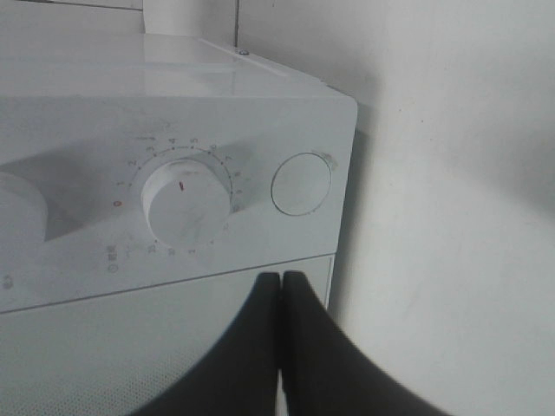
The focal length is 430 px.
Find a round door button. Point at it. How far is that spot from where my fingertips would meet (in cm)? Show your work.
Where the fingertips would meet: pixel (278, 303), depth ≈ 12.0 cm
Round door button: pixel (301, 184), depth ≈ 22.6 cm
Ahead = object depth − fingertip depth = 22.6 − 12.0 = 10.6 cm
Right of the fingertips ≈ 1.2 cm
Down from the fingertips ≈ -3.5 cm
Straight-line distance = √(ahead² + right² + down²) = √(10.6² + 1.2² + (-3.5)²) = 11.2 cm
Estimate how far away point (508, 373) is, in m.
0.17
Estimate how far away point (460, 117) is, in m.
0.19
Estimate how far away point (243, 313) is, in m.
0.09
